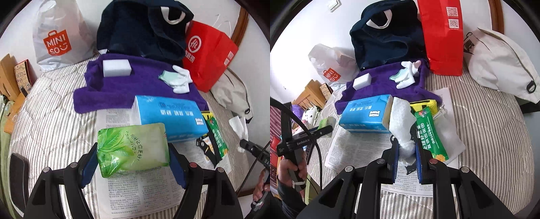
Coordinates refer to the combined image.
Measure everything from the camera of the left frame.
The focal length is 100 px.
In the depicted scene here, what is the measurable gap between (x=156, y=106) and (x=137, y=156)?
0.365 feet

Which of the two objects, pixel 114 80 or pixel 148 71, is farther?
pixel 148 71

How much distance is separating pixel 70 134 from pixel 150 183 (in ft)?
0.599

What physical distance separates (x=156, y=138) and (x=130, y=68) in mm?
247

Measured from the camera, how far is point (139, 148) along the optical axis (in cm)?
9.6

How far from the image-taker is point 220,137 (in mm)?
218

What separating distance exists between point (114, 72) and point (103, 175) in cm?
26.6

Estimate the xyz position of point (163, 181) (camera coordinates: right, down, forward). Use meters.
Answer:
(0.057, 0.122, 0.163)

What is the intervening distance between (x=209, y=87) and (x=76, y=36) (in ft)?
1.783

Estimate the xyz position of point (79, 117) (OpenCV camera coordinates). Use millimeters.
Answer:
(-120, 0, 208)

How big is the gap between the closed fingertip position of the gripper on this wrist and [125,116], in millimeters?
109

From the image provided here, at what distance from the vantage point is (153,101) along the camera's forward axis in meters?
0.187

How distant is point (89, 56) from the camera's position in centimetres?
33.9

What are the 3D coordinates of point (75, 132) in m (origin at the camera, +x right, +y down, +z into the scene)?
(-0.119, 0.032, 0.187)

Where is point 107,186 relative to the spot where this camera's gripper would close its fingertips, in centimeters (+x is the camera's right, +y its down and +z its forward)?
(-4.4, 8.2, 1.2)

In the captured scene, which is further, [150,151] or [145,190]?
[145,190]

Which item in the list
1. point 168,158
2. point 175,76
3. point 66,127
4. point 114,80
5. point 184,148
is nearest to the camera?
point 168,158

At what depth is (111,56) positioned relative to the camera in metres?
0.311

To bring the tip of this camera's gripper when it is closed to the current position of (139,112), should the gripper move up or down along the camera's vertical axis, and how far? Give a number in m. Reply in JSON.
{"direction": "up", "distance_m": 0.042}

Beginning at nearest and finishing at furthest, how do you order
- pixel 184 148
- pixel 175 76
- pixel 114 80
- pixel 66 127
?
1. pixel 66 127
2. pixel 184 148
3. pixel 114 80
4. pixel 175 76

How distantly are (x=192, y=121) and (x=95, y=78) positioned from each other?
0.795ft

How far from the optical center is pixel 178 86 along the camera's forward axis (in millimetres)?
306

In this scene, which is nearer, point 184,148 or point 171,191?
point 171,191

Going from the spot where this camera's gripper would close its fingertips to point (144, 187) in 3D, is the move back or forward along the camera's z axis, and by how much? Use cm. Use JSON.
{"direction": "forward", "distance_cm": 2.2}

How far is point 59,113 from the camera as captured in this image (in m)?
0.202

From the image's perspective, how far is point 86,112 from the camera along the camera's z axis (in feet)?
0.713

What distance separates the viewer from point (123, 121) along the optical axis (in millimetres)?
224
